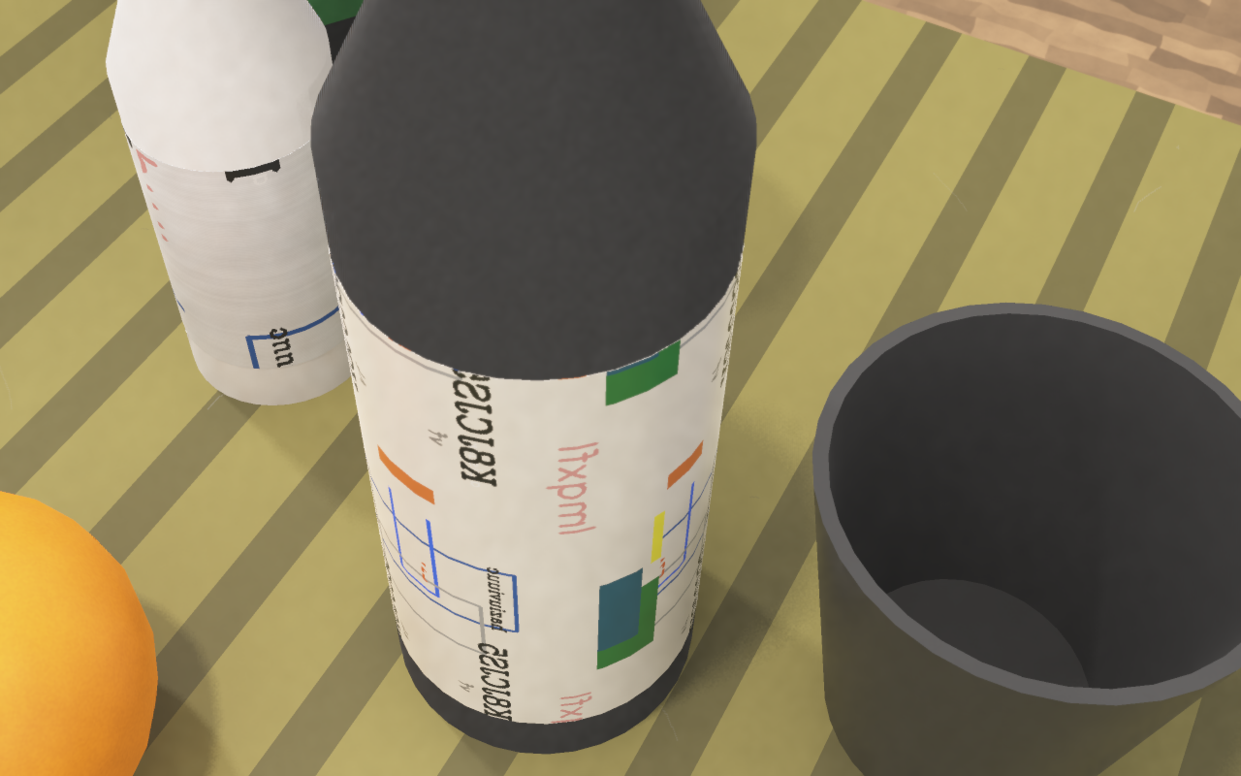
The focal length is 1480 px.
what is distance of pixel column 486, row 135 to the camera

That's 199 mm.

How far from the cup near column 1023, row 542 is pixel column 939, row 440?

About 38 mm apart.

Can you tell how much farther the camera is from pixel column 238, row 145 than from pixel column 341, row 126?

102 mm farther.

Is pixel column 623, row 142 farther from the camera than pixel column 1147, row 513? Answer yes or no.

No

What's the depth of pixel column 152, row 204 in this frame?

339 mm or so.

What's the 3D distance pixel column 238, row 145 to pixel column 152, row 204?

Just about 36 mm.

